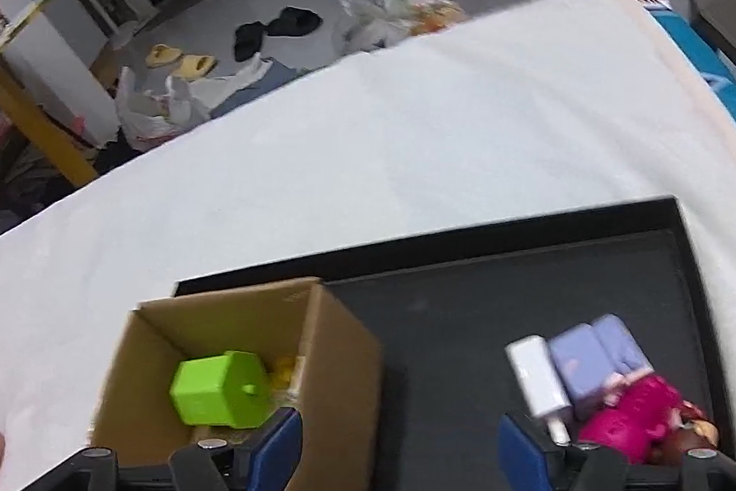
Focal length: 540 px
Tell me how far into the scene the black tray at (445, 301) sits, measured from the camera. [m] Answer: approx. 0.376 m
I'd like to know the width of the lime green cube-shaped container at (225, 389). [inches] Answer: approx. 1.8 in
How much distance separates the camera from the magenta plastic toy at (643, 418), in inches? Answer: approx. 10.0 in
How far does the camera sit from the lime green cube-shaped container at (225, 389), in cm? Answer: approx. 32.7 cm
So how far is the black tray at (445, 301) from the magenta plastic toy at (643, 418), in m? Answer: approx. 0.166 m
